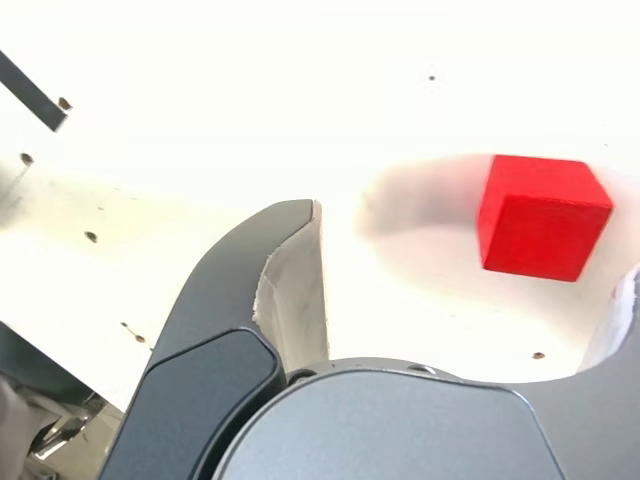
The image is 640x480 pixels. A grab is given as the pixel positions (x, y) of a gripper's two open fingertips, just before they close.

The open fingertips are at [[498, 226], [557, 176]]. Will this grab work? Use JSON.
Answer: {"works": false, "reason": "too_narrow"}

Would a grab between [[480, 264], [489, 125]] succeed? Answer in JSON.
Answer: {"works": true}

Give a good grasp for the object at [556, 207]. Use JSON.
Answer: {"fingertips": [[469, 249], [597, 143]]}

